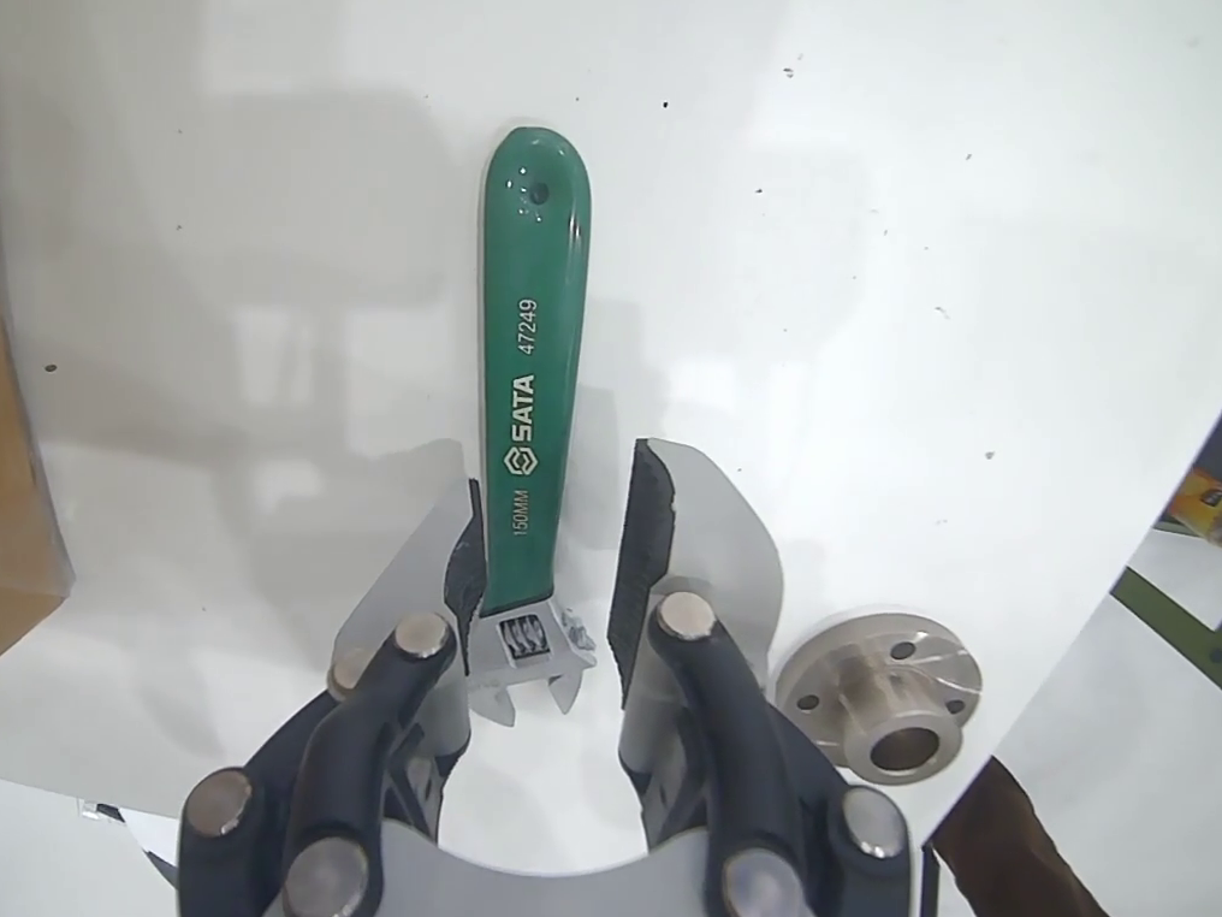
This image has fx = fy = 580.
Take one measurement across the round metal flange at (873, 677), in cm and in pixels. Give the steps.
Actual span: about 5.3 cm
Opposite edges: (825, 629), (954, 759)
Span in the image = sqrt((954 - 825)^2 + (759 - 629)^2) = 183 px
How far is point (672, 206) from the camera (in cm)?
11.5
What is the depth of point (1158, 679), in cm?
93.1
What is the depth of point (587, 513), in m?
0.150
